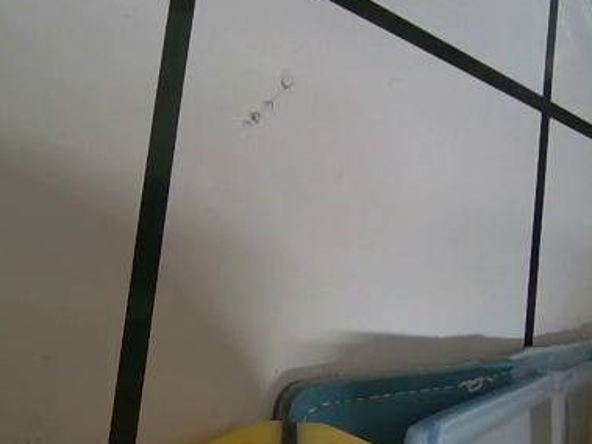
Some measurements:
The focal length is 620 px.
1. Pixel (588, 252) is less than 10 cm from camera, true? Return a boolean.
false
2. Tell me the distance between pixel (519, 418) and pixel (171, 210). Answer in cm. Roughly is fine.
approx. 8 cm
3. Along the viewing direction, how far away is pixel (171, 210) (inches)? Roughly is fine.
approx. 3 in
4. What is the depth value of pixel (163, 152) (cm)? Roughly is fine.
approx. 8 cm
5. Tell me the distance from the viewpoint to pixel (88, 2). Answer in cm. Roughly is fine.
approx. 8 cm
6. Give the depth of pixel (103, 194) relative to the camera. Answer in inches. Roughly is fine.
approx. 3 in
